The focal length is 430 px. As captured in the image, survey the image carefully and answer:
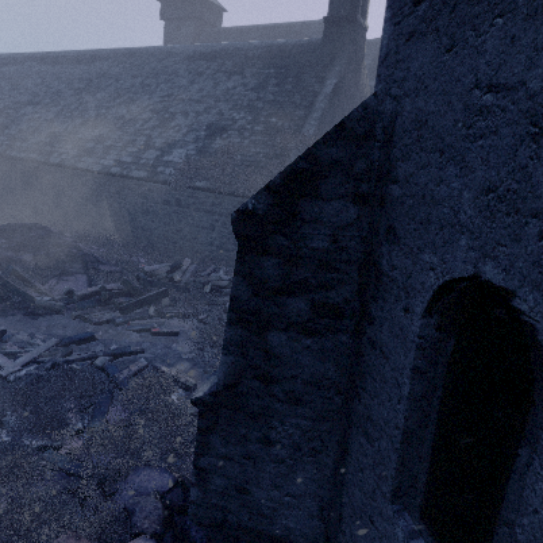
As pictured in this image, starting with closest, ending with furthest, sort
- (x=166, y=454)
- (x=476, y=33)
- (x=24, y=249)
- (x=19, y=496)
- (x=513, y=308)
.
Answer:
1. (x=513, y=308)
2. (x=476, y=33)
3. (x=19, y=496)
4. (x=166, y=454)
5. (x=24, y=249)

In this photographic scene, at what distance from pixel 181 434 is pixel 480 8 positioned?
639cm

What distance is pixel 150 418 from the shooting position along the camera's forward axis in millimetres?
7094

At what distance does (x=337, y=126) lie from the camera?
3.43 metres

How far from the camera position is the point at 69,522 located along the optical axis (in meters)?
4.96

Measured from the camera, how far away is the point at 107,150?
1723cm

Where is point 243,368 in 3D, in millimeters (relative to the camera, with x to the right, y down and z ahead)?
(-278, 875, 4180)

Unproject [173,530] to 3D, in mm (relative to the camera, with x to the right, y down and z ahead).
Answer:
(-1051, 2658, 4819)

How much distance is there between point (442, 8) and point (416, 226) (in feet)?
4.81

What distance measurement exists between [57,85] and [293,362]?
24.8 m

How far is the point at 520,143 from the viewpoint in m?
2.24

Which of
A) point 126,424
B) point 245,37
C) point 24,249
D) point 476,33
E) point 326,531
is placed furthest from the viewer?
point 245,37

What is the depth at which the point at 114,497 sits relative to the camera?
549 cm

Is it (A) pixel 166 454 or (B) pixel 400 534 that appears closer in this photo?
(B) pixel 400 534

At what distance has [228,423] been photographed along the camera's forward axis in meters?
4.37

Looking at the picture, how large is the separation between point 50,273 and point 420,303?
11.6 m

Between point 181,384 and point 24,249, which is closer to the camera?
point 181,384

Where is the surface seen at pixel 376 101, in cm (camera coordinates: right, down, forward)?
(81, -134, 335)

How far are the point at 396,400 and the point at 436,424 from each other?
362 millimetres

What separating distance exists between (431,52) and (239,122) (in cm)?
1400

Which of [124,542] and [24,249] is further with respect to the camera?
[24,249]

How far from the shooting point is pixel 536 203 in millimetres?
2166

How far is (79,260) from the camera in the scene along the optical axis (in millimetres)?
12765
